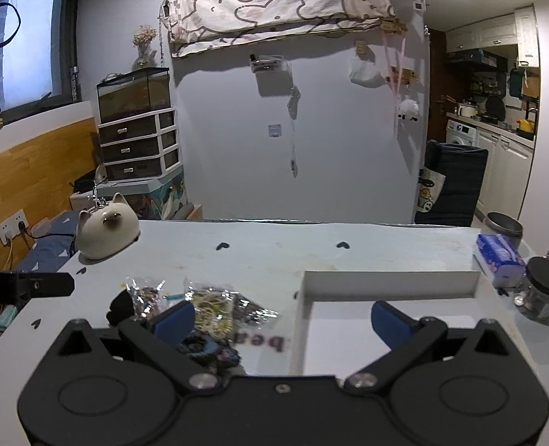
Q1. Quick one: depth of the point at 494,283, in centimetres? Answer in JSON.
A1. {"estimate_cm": 38.1}

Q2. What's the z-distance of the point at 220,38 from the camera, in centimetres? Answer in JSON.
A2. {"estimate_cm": 94.8}

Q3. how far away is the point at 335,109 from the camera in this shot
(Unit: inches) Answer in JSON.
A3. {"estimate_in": 42.1}

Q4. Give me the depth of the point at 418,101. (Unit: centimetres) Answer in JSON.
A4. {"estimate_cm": 96.8}

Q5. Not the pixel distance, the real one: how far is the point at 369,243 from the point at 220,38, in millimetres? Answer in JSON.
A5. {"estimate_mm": 1019}

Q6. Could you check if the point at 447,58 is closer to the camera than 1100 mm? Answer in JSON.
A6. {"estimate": false}

